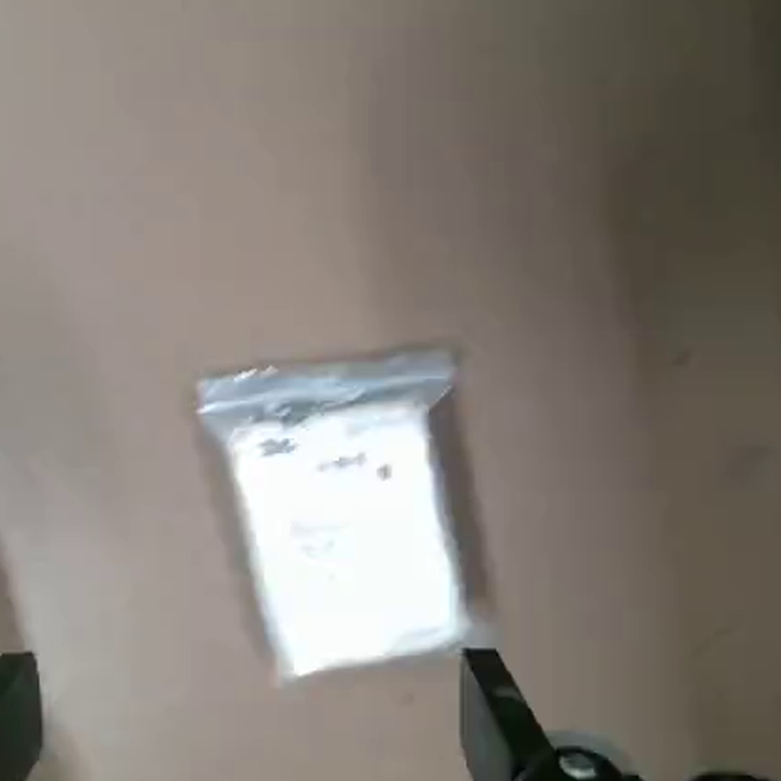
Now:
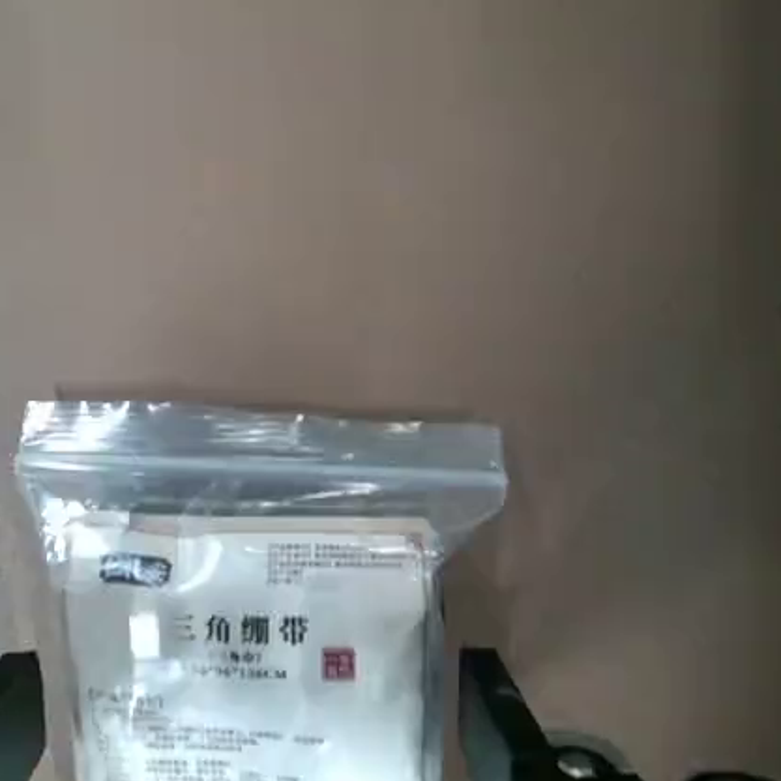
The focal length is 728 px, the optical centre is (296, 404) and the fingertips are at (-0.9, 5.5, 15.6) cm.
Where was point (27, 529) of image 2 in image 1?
[210, 447]
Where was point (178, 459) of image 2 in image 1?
[288, 391]
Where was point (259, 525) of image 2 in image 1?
[333, 416]
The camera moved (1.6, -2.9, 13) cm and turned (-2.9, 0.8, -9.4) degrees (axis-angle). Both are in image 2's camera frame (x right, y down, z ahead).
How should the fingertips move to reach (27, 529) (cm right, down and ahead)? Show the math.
Same point in image 1: (210, 447)
Lens distortion: small
With the camera's turn undone = (210, 447) rotated by (2.9, -0.8, 9.4) degrees = (197, 395)
Parallax in x = 197 − 27 = 170 px
Pixels from centre = 197 − 296 = -99 px
Depth = (focal length × move right − pixels from centre × move ahead) ÷ parallax = (728 × 1.6 − (-99) × 13) ÷ 170 = (1164.8 − (-1287)) ÷ 170 = 2451.8 ÷ 170 = 14.4 cm
Right of the camera = (x − centre x) × depth ÷ focal length = (27 − 296) × 14.4 ÷ 728 = -5.3 cm
Down from the camera = (y − centre y) × depth ÷ focal length = (529 − 404) × 14.4 ÷ 728 = 2.5 cm
Offset = (right, down, depth) − fingertips = (-5.3, 2.5, 14.4) − (-0.9, 5.5, 15.6) = (-4.4, -3.0, -1.2) cm
Between the fingers? no
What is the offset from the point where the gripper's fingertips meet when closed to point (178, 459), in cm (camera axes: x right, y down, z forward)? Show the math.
Same point in image 1: (288, 391)
Lens distortion: small
With the camera's turn undone = (288, 391) rotated by (2.9, -0.8, 9.4) degrees = (283, 352)
Parallax in y = 352 − 459 = -107 px
Pixels from centre = 352 − 404 = -52 px
Depth = (focal length × move down − pixels from centre × move ahead) ÷ parallax = (728 × (-2.9) − (-52) × 13) ÷ (-107) = (-2111.2 − (-676)) ÷ (-107) = -1435.2 ÷ (-107) = 13.4 cm
Right of the camera = (x − centre x) × depth ÷ focal length = (178 − 296) × 13.4 ÷ 728 = -2.2 cm
Down from the camera = (y − centre y) × depth ÷ focal length = (459 − 404) × 13.4 ÷ 728 = 1.0 cm
Offset = (right, down, depth) − fingertips = (-2.2, 1.0, 13.4) − (-0.9, 5.5, 15.6) = (-1.3, -4.5, -2.2) cm
Between the fingers? no
